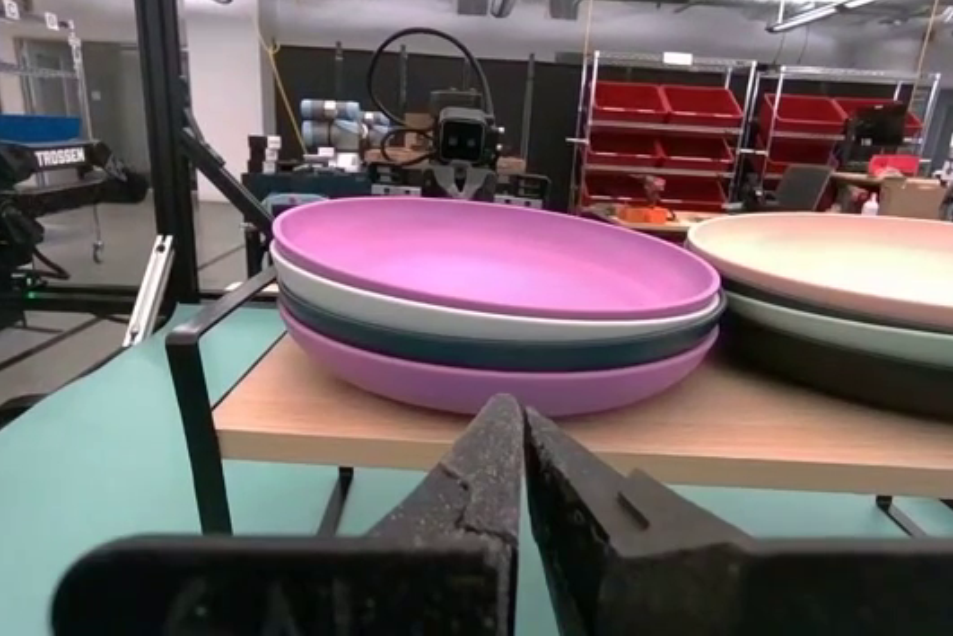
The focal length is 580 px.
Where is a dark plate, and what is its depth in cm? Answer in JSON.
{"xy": [909, 387], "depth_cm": 20.9}
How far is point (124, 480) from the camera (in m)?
0.41
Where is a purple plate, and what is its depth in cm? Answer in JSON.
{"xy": [465, 256], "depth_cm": 31.6}
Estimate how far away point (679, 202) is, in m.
3.65
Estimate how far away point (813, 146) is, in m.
3.45
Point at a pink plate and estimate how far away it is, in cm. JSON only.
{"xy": [921, 273], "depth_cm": 30.8}
